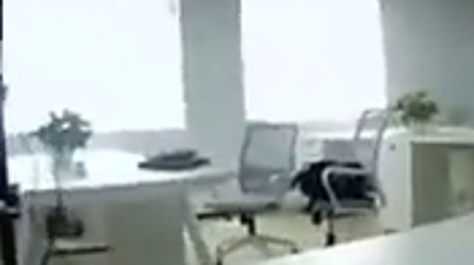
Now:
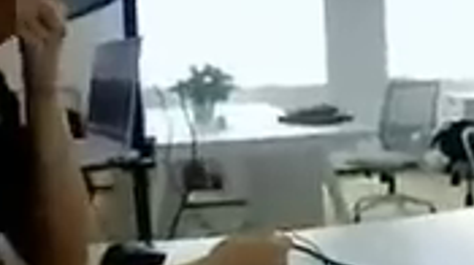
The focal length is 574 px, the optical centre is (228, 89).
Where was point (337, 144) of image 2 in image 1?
[197, 188]
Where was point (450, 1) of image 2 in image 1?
[309, 43]
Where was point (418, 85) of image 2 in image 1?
[276, 127]
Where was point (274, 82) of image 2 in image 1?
[131, 127]
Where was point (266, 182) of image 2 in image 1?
[128, 228]
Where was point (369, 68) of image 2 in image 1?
[227, 112]
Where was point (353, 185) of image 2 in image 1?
[214, 228]
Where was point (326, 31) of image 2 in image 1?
[184, 75]
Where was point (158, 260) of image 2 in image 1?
out of view
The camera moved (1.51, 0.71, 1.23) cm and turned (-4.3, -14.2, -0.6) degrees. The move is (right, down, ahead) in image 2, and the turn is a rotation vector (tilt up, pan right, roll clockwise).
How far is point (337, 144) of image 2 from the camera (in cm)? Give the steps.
Match in image 1: (197, 188)
Lens distortion: small
With the camera's turn undone = (197, 188) rotated by (4.3, 14.2, 0.6) degrees = (340, 146)
Parallax in x = 340 − 337 = 3 px, too small to triangulate
Depth by eye ≈ 255.9 cm
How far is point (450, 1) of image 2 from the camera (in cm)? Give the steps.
Match in image 1: (309, 43)
Lens distortion: too large to triangulate
Depth by eye ≈ 515.7 cm
